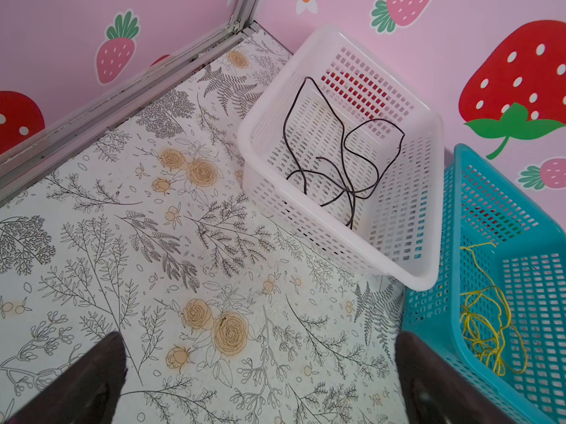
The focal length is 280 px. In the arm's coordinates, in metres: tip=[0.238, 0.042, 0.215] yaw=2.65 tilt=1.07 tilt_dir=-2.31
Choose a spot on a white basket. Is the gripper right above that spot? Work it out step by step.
White basket: pixel (391, 244)
Going straight down, the gripper lands at: (168, 364)
Gap right in the picture: about 0.257 m
Gap up in the picture: about 0.126 m
Picture right, in the arm's axes = (cos(yaw), sin(yaw)) = (cos(2.65), sin(2.65)) = (-0.882, 0.472)
Picture up, in the arm's axes = (-sin(yaw), cos(yaw)) = (-0.472, -0.882)
Move = gap right * picture right + gap up * picture up = 0.257 * (-0.882, 0.472) + 0.126 * (-0.472, -0.882) = (-0.286, 0.010) m
Goal = tip + move = (0.238, 0.042) + (-0.286, 0.010) = (-0.048, 0.052) m
Length of the move = sqrt((-0.286)^2 + 0.010^2) = 0.286 m
Lined up (within 0.02 m)? 0.286 >= 0.02, so no
